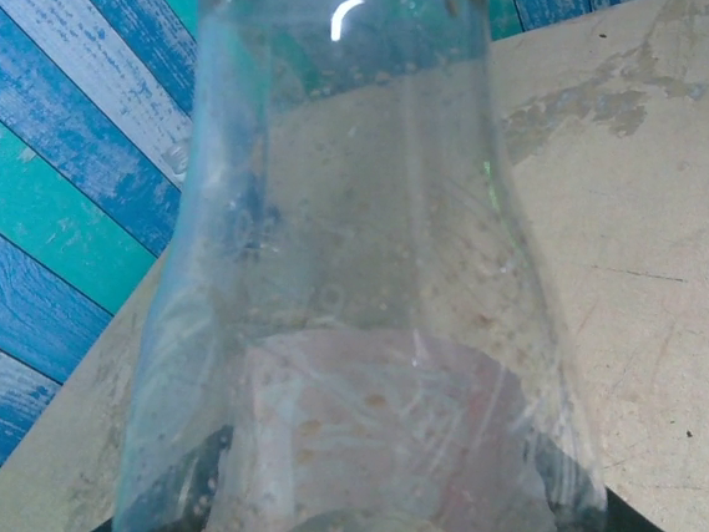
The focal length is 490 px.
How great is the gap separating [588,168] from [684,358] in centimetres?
17.3

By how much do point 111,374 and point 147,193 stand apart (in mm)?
255

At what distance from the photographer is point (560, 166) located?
1.251ft

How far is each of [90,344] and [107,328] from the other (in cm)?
3.1

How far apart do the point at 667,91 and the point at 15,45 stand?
64.8 centimetres

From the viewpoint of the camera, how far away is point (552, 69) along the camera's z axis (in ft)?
1.572

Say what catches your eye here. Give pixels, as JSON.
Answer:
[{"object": "bottle", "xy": [345, 228]}]

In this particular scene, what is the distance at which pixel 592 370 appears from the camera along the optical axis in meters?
0.261

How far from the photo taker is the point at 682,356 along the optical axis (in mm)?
242

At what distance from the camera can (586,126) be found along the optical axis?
398 millimetres

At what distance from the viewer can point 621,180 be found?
341 mm

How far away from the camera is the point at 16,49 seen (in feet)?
1.791

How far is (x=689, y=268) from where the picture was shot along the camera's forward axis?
27.1 cm

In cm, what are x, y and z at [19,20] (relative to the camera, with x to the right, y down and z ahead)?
(-36.7, -26.9, 54.9)

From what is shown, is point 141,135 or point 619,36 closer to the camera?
point 619,36

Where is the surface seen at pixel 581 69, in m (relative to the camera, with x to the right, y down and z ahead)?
(0.215, -0.187, 0.455)

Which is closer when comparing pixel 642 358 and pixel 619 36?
pixel 642 358
